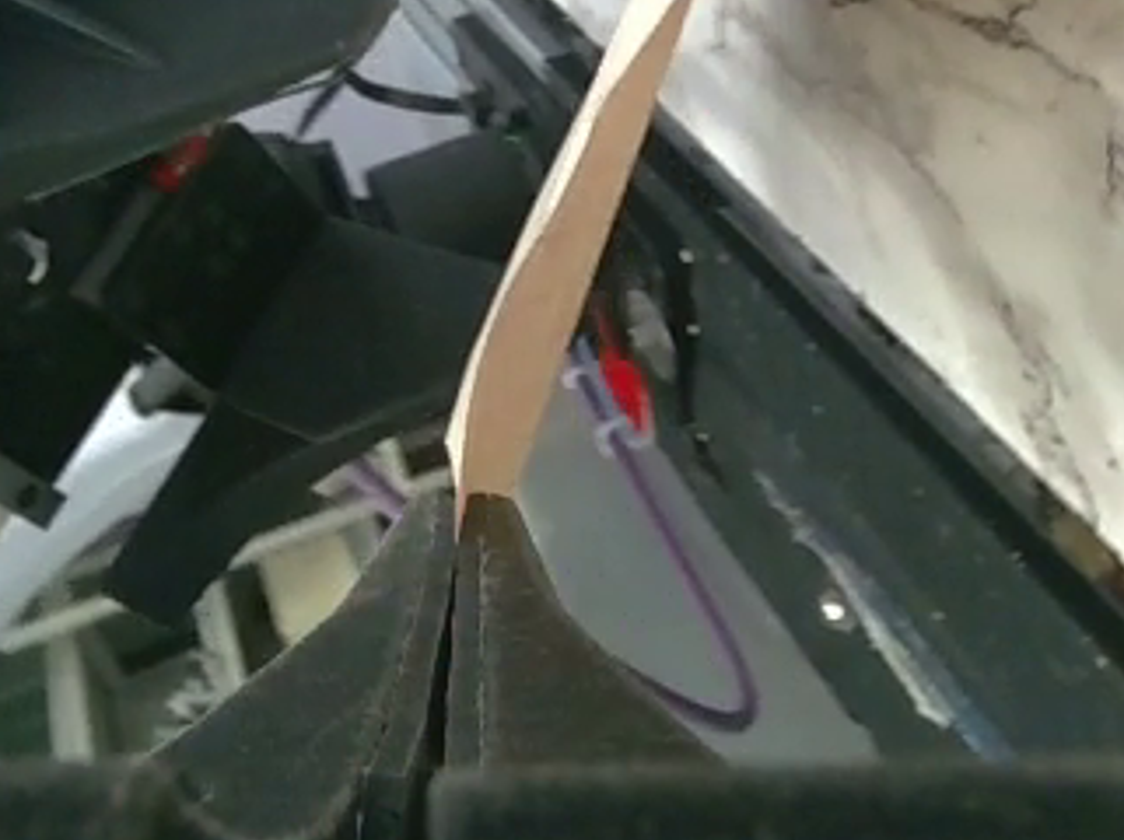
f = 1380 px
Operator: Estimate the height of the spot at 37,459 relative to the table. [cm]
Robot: It's 16.7 cm up.
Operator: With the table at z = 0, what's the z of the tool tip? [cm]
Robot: I'd estimate 9.9 cm.
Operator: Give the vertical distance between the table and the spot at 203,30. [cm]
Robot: It's 10.5 cm up.
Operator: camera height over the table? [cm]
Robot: It's 11.0 cm up.
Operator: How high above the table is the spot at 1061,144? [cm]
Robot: Its height is 0.0 cm.
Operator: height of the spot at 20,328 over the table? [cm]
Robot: It's 15.9 cm up.
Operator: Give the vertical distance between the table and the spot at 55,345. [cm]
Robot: It's 15.5 cm up.
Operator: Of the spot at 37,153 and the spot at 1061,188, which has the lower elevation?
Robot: It's the spot at 1061,188.
